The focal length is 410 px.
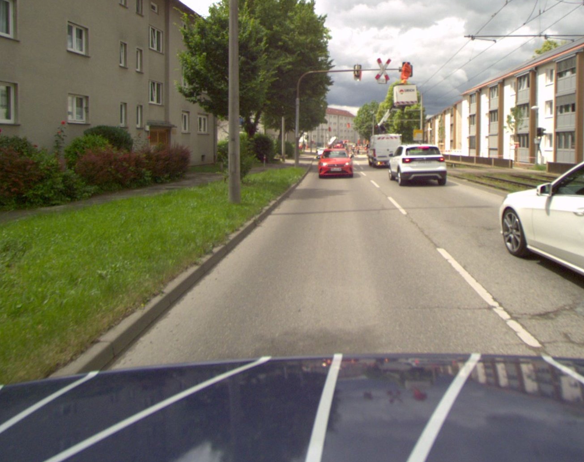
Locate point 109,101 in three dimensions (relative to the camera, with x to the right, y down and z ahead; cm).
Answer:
(-732, -533, 1686)

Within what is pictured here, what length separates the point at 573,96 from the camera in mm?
25440

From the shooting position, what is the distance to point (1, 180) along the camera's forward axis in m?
10.2

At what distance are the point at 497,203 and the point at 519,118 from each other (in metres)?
24.4

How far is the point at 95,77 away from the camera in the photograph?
16.0 meters

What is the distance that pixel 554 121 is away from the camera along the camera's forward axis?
2872cm

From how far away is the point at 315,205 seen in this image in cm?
1152

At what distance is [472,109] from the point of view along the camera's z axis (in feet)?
154

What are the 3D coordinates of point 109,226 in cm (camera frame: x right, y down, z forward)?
(-305, -15, 751)

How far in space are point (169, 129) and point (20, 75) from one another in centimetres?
883

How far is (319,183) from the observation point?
1815 cm

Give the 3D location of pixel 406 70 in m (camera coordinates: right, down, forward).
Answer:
(6.36, -8.78, 20.76)

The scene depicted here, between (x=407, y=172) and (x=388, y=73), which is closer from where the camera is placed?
(x=407, y=172)

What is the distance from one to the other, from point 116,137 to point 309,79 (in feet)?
46.7

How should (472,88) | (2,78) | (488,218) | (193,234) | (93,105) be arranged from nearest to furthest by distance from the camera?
1. (193,234)
2. (488,218)
3. (2,78)
4. (93,105)
5. (472,88)

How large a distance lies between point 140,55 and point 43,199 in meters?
10.8

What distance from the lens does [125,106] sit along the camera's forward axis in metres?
18.1

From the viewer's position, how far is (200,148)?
25.4 m

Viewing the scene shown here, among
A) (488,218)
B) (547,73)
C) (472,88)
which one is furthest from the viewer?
(472,88)

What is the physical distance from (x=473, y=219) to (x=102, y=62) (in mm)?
15246

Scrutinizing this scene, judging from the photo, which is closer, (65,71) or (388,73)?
(65,71)

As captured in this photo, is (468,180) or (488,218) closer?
(488,218)

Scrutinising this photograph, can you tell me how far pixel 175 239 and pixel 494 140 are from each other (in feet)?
137
